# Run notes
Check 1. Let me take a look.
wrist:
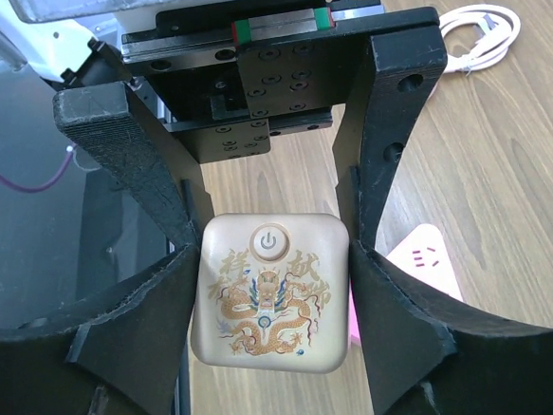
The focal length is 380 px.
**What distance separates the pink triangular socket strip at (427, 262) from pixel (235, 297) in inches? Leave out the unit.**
10.0

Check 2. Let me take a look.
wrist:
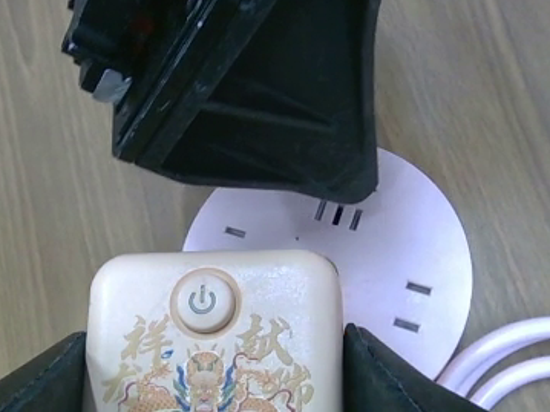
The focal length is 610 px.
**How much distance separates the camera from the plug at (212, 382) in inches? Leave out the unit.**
4.9

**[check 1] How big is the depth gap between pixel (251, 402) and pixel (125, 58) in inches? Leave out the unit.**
9.9

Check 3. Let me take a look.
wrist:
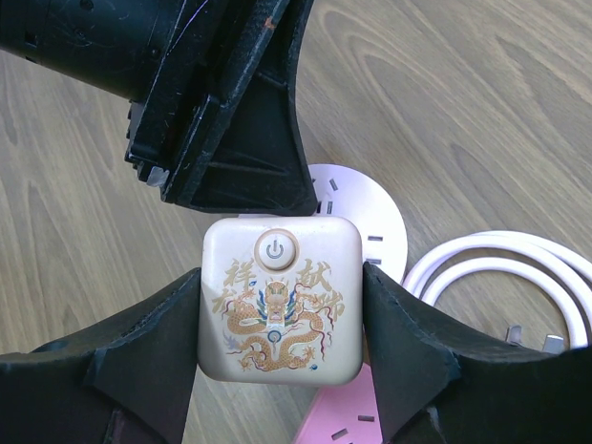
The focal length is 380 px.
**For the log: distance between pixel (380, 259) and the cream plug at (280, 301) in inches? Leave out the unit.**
3.4

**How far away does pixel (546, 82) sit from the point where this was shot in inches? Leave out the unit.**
9.4

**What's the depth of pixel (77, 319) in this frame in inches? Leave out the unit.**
10.3

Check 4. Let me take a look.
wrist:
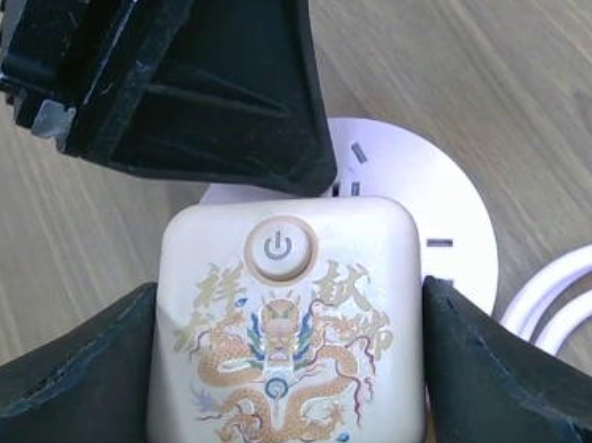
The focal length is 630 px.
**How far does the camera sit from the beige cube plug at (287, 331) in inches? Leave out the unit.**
5.0

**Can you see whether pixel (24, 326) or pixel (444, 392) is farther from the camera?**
pixel (24, 326)

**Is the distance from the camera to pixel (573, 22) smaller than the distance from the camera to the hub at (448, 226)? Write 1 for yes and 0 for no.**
0

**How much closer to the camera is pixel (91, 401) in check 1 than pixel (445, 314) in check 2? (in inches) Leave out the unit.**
5.1

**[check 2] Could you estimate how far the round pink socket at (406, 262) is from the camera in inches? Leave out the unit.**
8.2

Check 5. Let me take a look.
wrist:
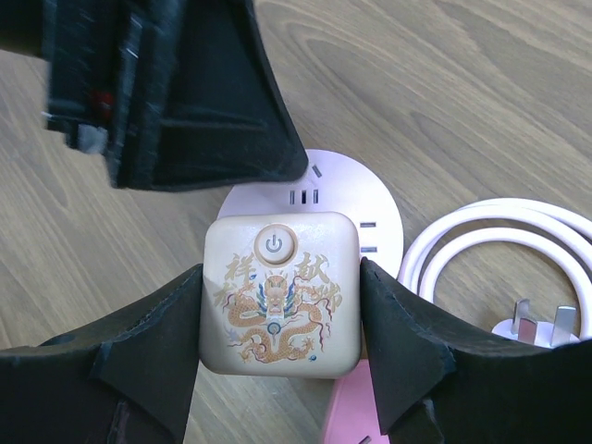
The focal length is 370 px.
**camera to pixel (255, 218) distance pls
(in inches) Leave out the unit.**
5.4

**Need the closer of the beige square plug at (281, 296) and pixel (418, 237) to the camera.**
beige square plug at (281, 296)

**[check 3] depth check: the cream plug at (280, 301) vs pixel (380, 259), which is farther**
pixel (380, 259)

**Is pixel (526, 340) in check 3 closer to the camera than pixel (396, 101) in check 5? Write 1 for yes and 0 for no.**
1

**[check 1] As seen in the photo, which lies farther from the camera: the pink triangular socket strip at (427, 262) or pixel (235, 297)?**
pink triangular socket strip at (427, 262)

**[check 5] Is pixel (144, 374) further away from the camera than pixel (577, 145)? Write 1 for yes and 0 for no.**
0

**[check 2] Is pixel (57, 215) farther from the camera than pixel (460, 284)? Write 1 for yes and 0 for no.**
1

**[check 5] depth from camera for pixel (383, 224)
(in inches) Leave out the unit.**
7.2

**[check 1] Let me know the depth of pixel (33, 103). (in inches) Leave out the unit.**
25.7

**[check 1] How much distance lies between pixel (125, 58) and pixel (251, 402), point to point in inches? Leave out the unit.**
13.5

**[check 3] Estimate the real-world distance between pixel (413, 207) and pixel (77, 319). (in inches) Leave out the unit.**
9.5

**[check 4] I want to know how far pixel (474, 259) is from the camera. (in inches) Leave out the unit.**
7.3

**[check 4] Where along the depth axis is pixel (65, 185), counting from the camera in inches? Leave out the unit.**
10.2

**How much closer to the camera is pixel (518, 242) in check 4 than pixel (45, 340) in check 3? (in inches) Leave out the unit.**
1.9

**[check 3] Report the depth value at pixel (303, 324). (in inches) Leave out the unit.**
4.9

